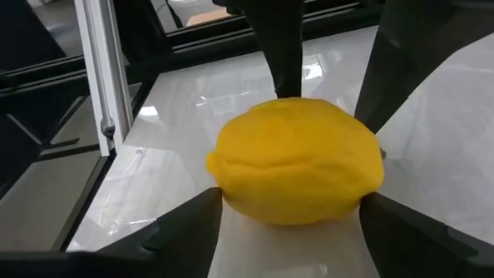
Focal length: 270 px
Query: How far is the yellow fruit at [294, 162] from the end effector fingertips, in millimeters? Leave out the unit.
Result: 31
